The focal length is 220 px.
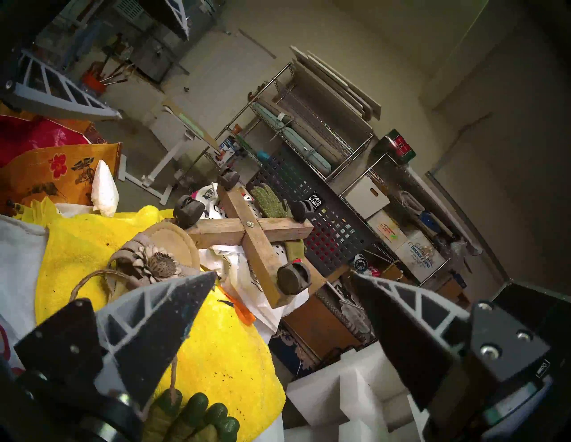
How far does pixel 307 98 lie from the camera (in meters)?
2.406

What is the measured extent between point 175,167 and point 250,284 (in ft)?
9.089

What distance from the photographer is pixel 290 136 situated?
2.246 m

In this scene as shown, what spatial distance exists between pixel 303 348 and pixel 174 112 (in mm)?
2317

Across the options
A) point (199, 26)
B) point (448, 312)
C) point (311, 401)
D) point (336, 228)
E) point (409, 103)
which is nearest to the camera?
point (448, 312)

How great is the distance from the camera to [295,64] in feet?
7.222

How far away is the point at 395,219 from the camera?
2139 millimetres

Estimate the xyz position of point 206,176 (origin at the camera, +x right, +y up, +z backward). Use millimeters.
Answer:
(-943, 483, -2619)

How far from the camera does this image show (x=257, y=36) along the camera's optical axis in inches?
106.77

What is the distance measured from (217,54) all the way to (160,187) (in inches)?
87.51

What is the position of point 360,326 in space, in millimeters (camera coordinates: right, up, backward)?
(612, -881, -1634)

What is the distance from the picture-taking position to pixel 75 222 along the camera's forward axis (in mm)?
210

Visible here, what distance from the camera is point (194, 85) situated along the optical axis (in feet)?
9.792

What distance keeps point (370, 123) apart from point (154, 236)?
101.44 inches

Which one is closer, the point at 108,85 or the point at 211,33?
the point at 108,85

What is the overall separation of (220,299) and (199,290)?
0.275 metres

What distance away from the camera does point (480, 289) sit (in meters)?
2.186

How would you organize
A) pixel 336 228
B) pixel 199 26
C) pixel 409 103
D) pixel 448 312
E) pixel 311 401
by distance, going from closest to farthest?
pixel 448 312 < pixel 336 228 < pixel 311 401 < pixel 409 103 < pixel 199 26

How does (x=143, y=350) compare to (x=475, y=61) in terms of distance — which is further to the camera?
(x=475, y=61)

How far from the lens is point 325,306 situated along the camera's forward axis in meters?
1.706

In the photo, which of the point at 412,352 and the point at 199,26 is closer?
the point at 412,352

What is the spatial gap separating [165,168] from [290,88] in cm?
180.4

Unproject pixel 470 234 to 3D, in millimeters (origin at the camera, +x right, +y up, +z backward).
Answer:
(2009, -207, -2058)
